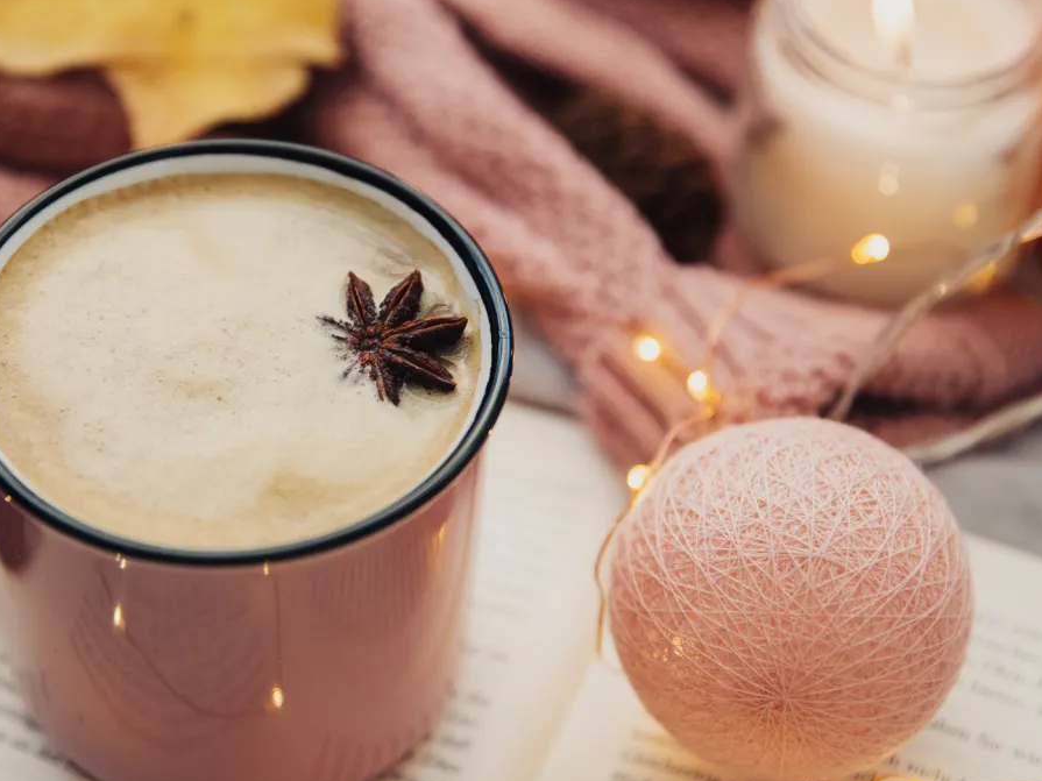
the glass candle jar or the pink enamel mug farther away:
The glass candle jar.
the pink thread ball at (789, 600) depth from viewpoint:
366 mm.
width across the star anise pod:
21 mm.
